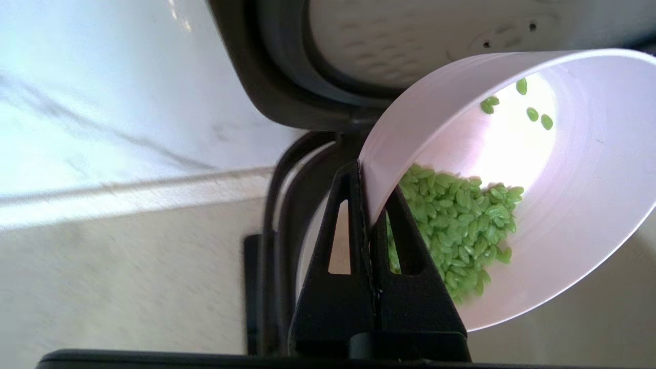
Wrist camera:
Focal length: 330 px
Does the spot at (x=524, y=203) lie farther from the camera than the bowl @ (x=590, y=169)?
Yes
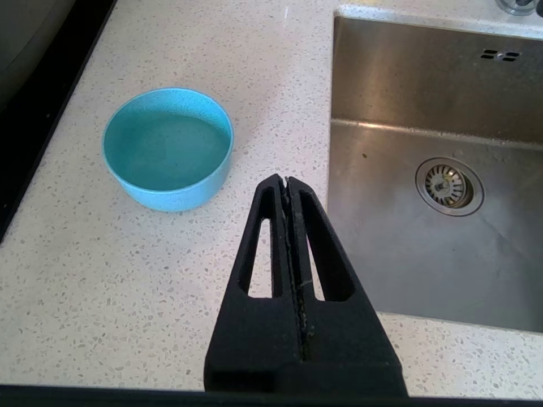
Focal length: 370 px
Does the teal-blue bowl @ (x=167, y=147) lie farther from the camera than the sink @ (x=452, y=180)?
No
